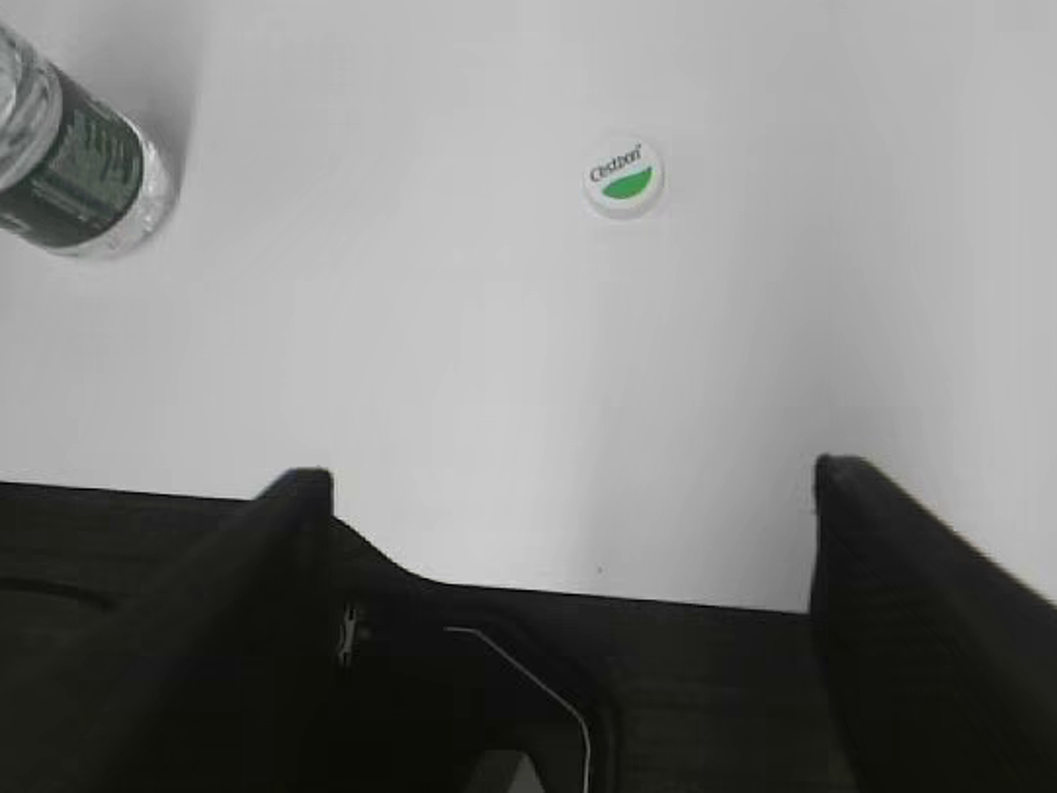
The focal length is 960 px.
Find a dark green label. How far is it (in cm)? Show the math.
Position in the image: (81, 188)
Endpoints: (21, 235), (113, 113)
Span in pixels = √((113 - 21)² + (235 - 113)²) = 153 px
Actual span ≈ 5.2 cm
Depth = focal length · actual span / span in pixels = 960 · 5.2 / 153 = 32.6 cm
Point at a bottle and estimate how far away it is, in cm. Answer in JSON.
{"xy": [51, 165], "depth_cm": 31.1}
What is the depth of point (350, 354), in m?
0.368
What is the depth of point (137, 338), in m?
0.375
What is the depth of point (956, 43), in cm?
38.0
